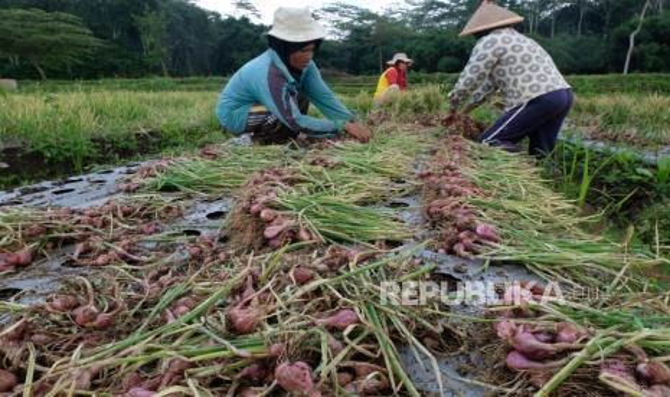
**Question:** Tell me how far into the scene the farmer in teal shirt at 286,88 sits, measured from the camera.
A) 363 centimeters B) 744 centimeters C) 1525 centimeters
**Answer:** A

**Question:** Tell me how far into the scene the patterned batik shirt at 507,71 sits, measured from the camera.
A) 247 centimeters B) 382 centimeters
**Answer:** B

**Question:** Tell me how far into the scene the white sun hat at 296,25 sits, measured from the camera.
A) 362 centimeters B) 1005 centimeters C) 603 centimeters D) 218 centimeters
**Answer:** A

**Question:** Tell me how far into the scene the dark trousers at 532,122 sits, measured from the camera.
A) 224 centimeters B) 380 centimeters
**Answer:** B

